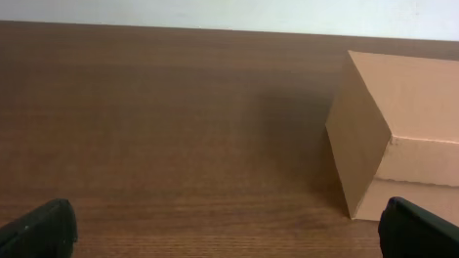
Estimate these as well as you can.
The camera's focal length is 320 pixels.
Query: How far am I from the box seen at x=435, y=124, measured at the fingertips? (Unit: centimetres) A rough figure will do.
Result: Around 21 cm
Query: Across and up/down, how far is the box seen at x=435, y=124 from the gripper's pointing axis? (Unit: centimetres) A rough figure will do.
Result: Right 15 cm; down 5 cm
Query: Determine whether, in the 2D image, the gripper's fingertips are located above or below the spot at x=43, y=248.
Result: Above
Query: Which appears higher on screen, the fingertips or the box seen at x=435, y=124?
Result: The box seen at x=435, y=124
